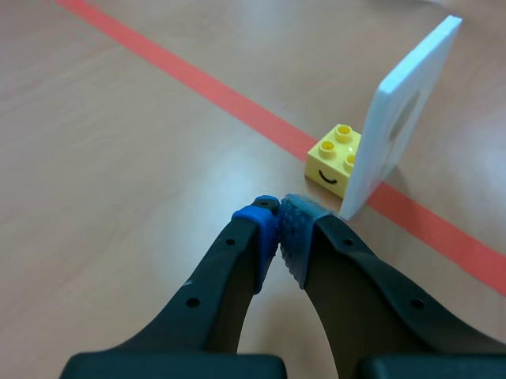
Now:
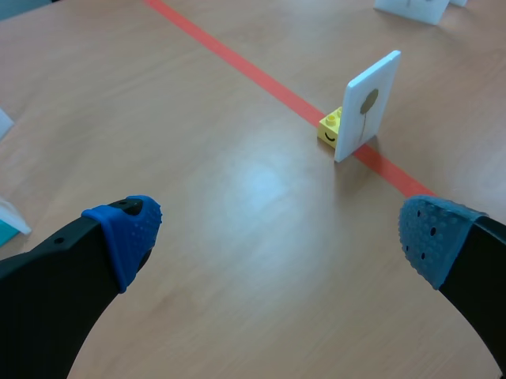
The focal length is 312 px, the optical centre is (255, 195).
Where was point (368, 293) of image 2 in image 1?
out of view
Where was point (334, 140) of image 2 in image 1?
[337, 182]
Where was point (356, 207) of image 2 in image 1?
hidden
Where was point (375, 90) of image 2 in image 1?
[417, 93]
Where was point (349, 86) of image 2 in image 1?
[384, 91]
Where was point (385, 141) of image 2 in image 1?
[412, 175]
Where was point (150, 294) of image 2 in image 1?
out of view
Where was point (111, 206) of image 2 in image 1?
on the gripper
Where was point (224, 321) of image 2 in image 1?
out of view
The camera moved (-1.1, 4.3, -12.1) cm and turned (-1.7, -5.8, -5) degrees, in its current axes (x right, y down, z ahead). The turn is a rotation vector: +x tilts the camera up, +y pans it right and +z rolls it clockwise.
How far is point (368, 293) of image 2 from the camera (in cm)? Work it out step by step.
Same point in image 1: out of view, so can't triangulate
Depth by eye ≈ 22.0 cm
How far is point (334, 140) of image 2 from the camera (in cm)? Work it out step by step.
Same point in image 1: (337, 182)
Lens distortion: small
With the camera's turn undone = (337, 182) rotated by (1.7, 5.8, 5) degrees = (373, 181)
Parallax in y = 181 − 140 = 41 px
Pixels from centre = 181 − 195 = -14 px
Depth = (focal length × move down − pixels from centre × move ahead) / parallax = (312 × 4.3 − (-14) × (-12.1)) / 41 = (1341.6 − 169.4) / 41 = 1172.2 / 41 = 28.6 cm
